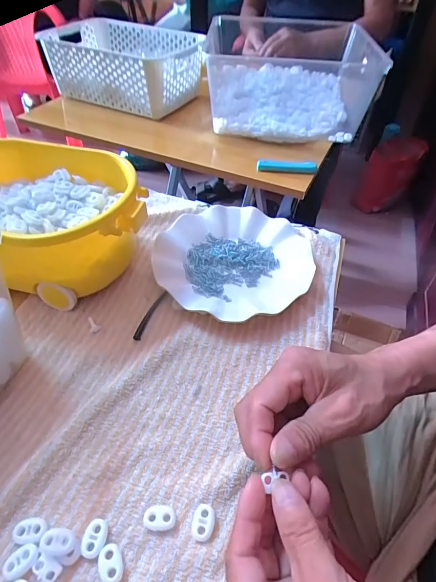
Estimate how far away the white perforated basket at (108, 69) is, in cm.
76.7
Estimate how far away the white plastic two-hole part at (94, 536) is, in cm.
24.9
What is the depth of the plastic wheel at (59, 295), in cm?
37.5
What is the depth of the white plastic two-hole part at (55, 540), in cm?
24.3
